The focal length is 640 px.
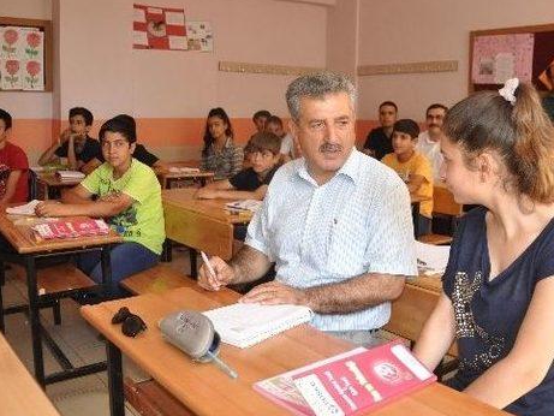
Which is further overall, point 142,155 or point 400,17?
point 400,17

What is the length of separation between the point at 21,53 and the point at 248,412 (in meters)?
5.90

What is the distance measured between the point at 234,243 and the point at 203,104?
13.3 ft

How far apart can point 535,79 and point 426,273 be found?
14.3 ft

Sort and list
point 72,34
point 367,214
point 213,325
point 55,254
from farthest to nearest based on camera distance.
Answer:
1. point 72,34
2. point 55,254
3. point 367,214
4. point 213,325

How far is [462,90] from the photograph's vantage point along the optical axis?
660cm

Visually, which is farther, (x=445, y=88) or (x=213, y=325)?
(x=445, y=88)

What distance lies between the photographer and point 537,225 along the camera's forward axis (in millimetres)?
1285

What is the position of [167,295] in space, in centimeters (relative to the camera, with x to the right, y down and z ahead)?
(-29, 23, 173)

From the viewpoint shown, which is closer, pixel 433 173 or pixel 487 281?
pixel 487 281

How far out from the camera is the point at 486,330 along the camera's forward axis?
1.35 metres

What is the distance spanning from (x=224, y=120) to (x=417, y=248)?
4062mm

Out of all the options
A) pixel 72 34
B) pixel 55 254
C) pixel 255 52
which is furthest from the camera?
pixel 255 52

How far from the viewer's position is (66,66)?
6127mm

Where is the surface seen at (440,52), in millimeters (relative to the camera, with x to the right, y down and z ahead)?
(1756, -1672, 6778)

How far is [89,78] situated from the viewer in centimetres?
627

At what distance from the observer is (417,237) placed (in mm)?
4282

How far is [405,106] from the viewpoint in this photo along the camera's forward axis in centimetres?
722

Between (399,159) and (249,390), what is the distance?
383 centimetres

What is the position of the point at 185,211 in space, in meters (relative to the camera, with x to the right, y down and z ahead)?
(-0.51, 0.02, 3.64)

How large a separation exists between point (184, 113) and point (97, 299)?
14.0ft

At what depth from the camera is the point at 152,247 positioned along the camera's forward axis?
341cm

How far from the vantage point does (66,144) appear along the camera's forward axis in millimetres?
6056
